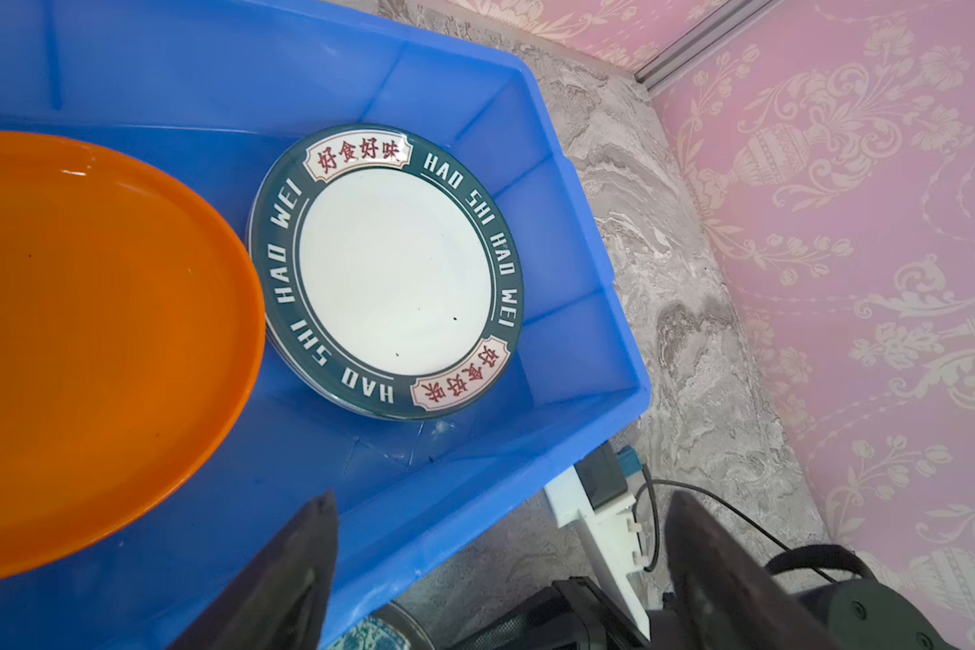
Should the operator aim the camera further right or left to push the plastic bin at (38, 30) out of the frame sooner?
right
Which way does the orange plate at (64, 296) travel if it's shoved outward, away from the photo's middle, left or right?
left
